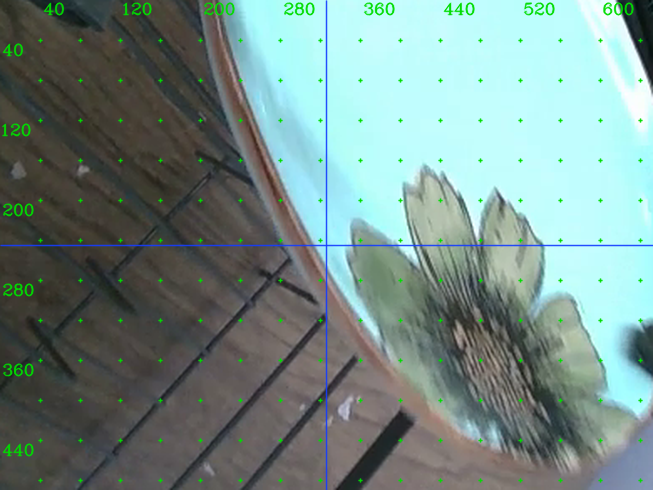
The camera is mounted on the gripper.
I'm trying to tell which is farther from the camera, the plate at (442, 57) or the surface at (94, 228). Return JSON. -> {"value": "surface at (94, 228)"}
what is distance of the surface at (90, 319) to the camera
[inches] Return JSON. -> {"value_in": 11.5}
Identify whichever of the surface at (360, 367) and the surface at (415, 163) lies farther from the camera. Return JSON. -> {"value": "surface at (360, 367)"}
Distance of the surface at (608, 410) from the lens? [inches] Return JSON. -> {"value_in": 6.5}
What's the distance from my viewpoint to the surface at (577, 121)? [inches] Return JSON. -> {"value_in": 8.3}
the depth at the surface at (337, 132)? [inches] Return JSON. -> {"value_in": 5.1}
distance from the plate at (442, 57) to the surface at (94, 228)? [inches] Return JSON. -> {"value_in": 6.9}
